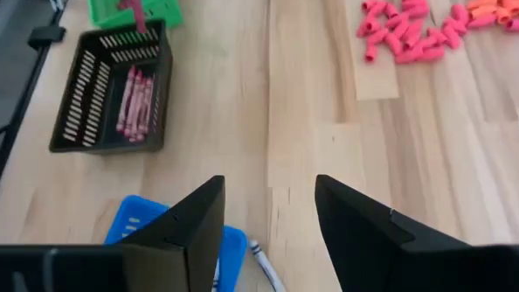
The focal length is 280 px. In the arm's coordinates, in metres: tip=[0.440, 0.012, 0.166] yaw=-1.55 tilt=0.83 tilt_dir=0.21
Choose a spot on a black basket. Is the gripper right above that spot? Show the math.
Black basket: at (114, 48)
Where the gripper would land: (294, 236)
Error right in the image ≈ -0.206 m
Error up in the image ≈ 0.223 m
Image right, in the arm's axes = (cos(yaw), sin(yaw)) = (cos(-1.55), sin(-1.55)) = (0.021, -1.000)
Image up, in the arm's axes = (-sin(yaw), cos(yaw)) = (1.000, 0.021)
Move = error right * image right + error up * image up = -0.206 * (0.021, -1.000) + 0.223 * (1.000, 0.021) = (0.219, 0.211) m
Goal = tip + move = (0.440, 0.012) + (0.219, 0.211) = (0.659, 0.223) m
Length of the move = sqrt(0.219^2 + 0.211^2) = 0.304 m
Lined up (within 0.02 m)? 0.304 >= 0.02, so no
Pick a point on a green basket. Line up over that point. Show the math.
Green basket: at (162, 8)
Where the gripper would land: (294, 236)
Error right in the image ≈ -0.141 m
Error up in the image ≈ 0.266 m
Image right, in the arm's axes = (cos(yaw), sin(yaw)) = (cos(-1.55), sin(-1.55)) = (0.021, -1.000)
Image up, in the arm's axes = (-sin(yaw), cos(yaw)) = (1.000, 0.021)
Move = error right * image right + error up * image up = -0.141 * (0.021, -1.000) + 0.266 * (1.000, 0.021) = (0.263, 0.147) m
Goal = tip + move = (0.440, 0.012) + (0.263, 0.147) = (0.703, 0.159) m
Length of the move = sqrt(0.263^2 + 0.147^2) = 0.301 m
Lined up to begin with (within 0.02 m)? 0.301 >= 0.02, so no
